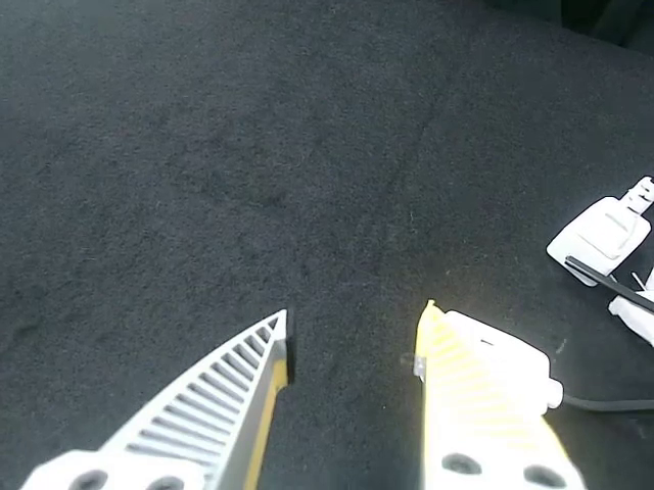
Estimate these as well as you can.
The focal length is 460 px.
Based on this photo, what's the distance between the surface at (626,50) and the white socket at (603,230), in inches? Just about 8.9in.
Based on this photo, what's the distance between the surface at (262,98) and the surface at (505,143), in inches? Just about 6.1in.
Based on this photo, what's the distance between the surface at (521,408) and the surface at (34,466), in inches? Just about 7.0in.
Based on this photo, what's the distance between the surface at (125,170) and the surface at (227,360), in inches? Just about 7.4in.
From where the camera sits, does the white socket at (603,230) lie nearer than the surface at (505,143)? Yes
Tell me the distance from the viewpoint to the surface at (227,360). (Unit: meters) That's 0.101m.
